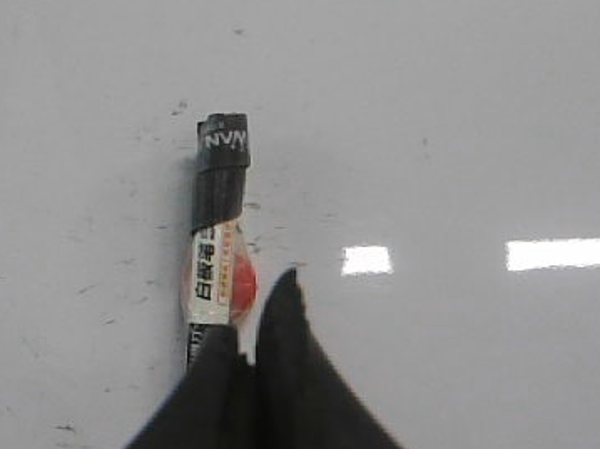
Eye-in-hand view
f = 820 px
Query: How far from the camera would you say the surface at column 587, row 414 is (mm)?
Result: 328 mm
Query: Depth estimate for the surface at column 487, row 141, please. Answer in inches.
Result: 13.3 in
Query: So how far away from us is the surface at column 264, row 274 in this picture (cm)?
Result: 33.1 cm
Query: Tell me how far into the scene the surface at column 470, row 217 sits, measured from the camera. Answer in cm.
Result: 33.5 cm
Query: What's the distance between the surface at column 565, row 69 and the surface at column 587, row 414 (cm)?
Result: 13.9 cm
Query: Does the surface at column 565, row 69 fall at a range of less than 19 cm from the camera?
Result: nope
